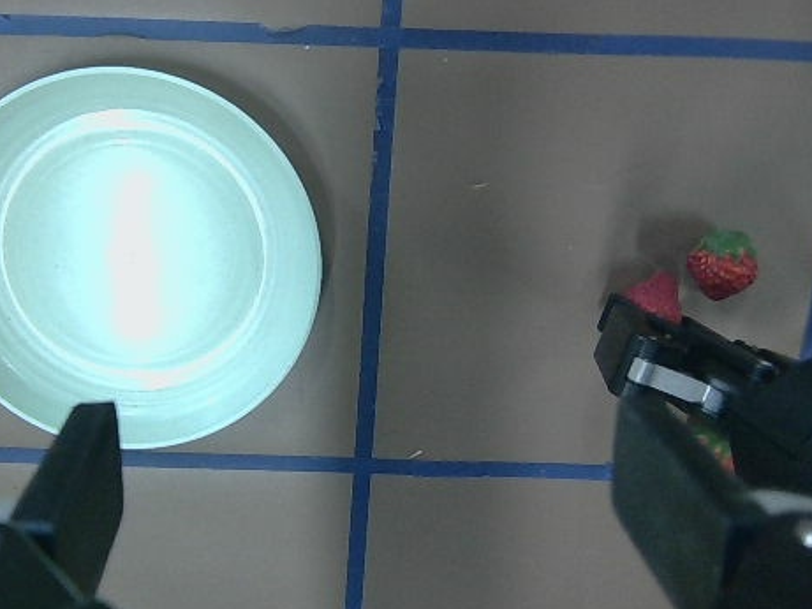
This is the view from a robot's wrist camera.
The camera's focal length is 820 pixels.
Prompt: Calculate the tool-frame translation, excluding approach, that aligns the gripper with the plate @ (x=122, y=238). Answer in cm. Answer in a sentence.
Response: Aligning the claw with the plate @ (x=122, y=238) in the gripper frame takes 11.2 cm to the left and 2.6 cm down.

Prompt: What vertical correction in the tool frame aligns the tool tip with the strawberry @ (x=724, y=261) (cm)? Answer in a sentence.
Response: For the arm to point straight at the strawberry @ (x=724, y=261), its up/down shift in the gripper's frame is 3.3 cm down.

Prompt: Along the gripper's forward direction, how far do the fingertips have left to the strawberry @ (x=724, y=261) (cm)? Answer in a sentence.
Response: Projected onto the approach axis, the distance from the fingertips to the strawberry @ (x=724, y=261) comes to 24.9 cm.

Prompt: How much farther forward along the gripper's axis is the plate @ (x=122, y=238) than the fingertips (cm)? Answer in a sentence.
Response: The approach depth from the fingertips to the plate @ (x=122, y=238) is about 26.2 cm.

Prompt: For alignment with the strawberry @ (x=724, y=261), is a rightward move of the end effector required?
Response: Yes.

